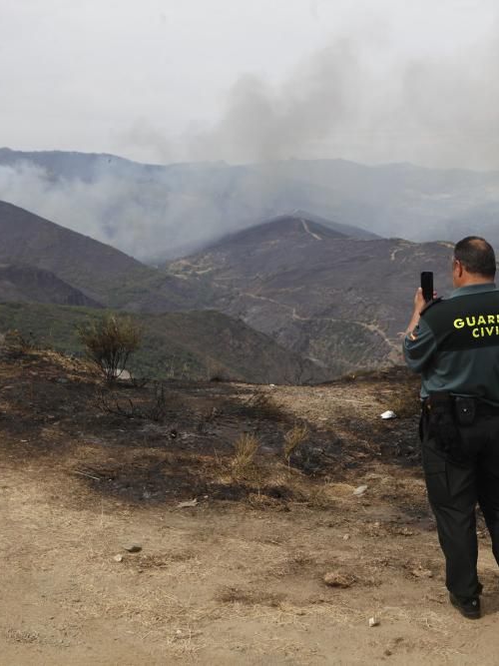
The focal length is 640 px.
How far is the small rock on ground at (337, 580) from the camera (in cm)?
377.3
